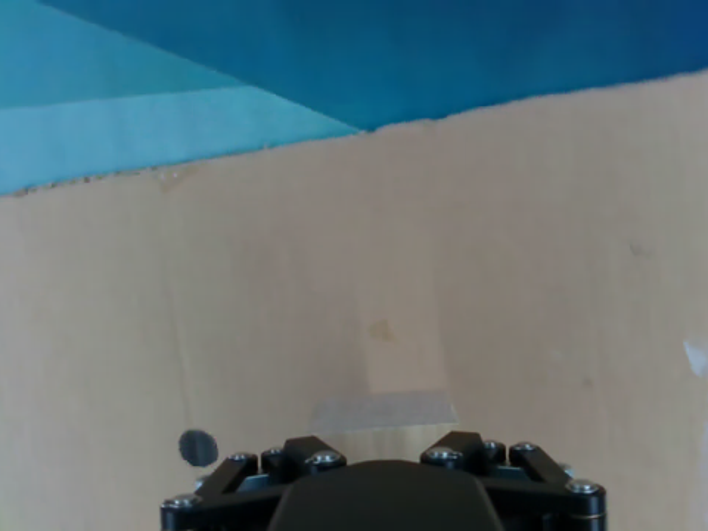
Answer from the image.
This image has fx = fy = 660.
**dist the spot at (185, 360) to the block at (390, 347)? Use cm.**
11.5 cm or so.

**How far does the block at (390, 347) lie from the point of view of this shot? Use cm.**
The depth is 35.6 cm.

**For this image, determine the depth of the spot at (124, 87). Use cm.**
Its depth is about 37.7 cm.

